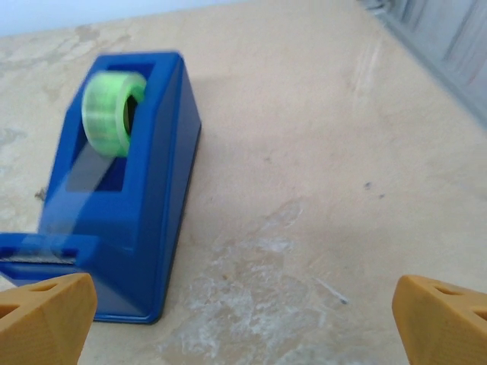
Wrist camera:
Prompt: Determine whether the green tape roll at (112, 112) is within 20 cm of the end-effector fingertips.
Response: Yep.

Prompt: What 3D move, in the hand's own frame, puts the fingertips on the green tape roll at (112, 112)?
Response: Left by 6.4 cm, up by 3.7 cm, forward by 7.5 cm.

